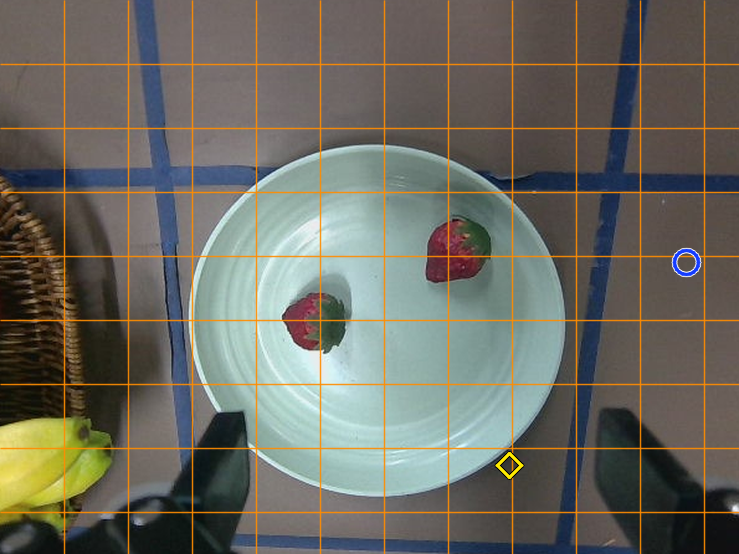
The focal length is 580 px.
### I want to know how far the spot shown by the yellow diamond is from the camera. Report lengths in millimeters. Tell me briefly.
Approximately 354 millimetres.

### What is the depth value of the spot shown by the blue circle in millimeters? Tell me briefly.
Roughly 312 millimetres.

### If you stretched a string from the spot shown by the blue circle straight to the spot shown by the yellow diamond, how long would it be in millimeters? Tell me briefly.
Roughly 156 millimetres.

